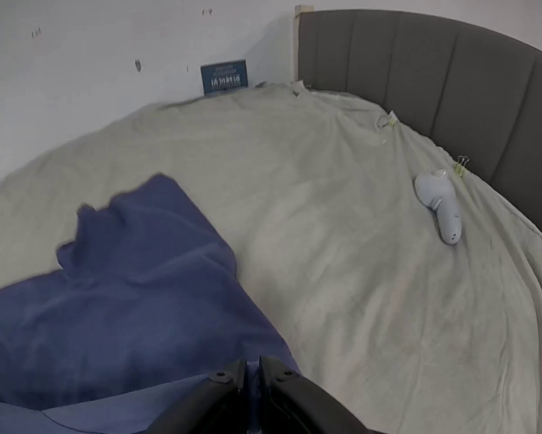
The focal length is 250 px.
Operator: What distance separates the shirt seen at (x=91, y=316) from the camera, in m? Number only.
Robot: 0.19
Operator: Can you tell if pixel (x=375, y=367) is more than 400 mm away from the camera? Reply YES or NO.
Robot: NO.
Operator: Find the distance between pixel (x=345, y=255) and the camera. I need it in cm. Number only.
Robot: 26
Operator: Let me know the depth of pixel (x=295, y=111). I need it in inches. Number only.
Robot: 23
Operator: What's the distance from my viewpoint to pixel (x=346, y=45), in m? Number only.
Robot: 0.58
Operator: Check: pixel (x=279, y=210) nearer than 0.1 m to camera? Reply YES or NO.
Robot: NO.
